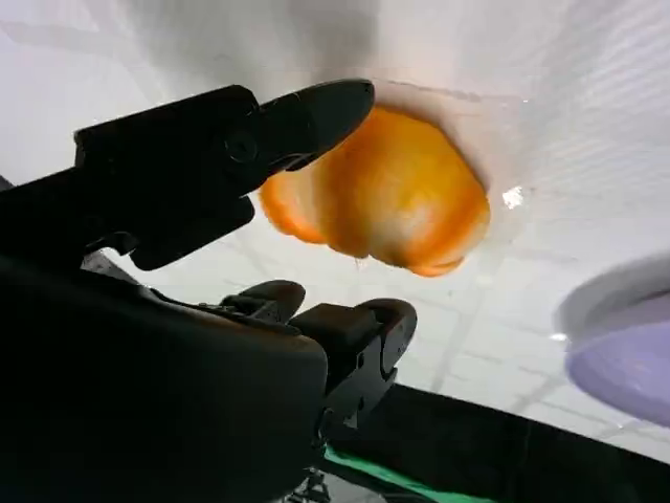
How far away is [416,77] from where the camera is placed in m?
0.139

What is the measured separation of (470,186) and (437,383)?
1.146 feet

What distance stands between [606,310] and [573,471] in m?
0.636

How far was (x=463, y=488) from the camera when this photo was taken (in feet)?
2.292

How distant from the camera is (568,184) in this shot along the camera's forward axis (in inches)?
6.11

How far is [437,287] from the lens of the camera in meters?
0.265

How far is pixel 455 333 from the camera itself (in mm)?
321

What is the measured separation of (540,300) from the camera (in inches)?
9.30

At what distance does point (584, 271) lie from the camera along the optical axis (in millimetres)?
199

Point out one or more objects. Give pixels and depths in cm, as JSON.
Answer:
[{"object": "loaf", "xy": [382, 199], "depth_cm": 14.6}]

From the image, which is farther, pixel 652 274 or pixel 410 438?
pixel 410 438

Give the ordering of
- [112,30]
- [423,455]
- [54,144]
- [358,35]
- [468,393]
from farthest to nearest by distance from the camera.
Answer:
[423,455] > [468,393] > [54,144] > [112,30] > [358,35]

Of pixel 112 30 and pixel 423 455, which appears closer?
pixel 112 30

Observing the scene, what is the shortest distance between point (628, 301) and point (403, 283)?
0.408ft

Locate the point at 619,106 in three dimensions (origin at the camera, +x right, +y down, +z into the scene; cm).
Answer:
(8.6, -4.5, 12.3)

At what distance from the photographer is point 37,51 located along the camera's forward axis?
20.1cm

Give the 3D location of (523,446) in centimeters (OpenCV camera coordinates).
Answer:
(33.4, 33.9, 72.1)

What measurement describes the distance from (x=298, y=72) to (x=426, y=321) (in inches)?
8.72
